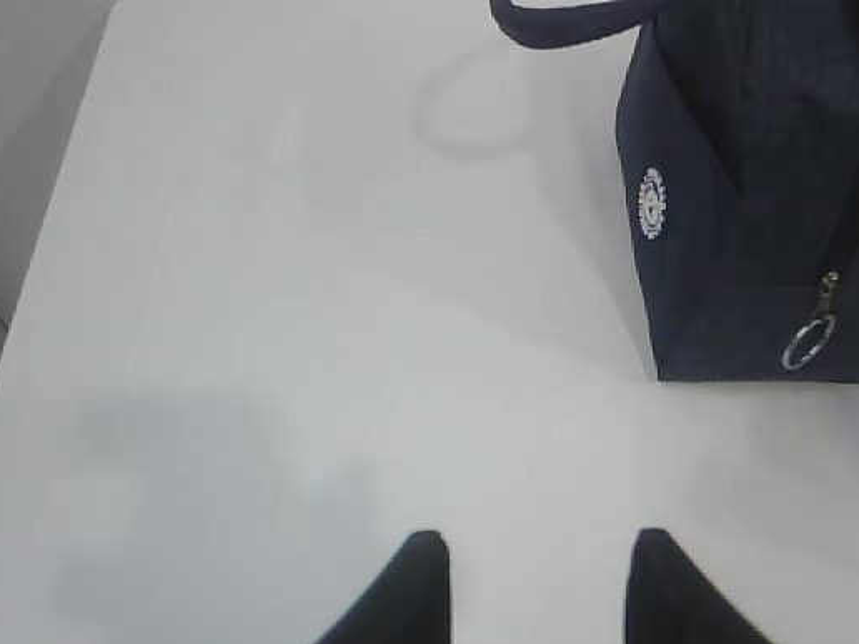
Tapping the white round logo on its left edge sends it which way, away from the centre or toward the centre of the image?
Away from the centre.
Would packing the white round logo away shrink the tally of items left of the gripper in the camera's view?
No.
